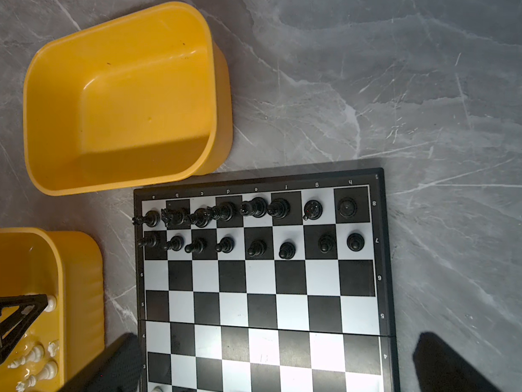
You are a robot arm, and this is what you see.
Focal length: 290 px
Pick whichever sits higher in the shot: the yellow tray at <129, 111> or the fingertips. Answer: The yellow tray at <129, 111>
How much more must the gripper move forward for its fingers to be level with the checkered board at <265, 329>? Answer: 13.5 cm
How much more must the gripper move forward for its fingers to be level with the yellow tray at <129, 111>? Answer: 30.3 cm
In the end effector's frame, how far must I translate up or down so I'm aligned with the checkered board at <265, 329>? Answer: Down 16.5 cm
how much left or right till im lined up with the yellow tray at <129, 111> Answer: Left 18.2 cm
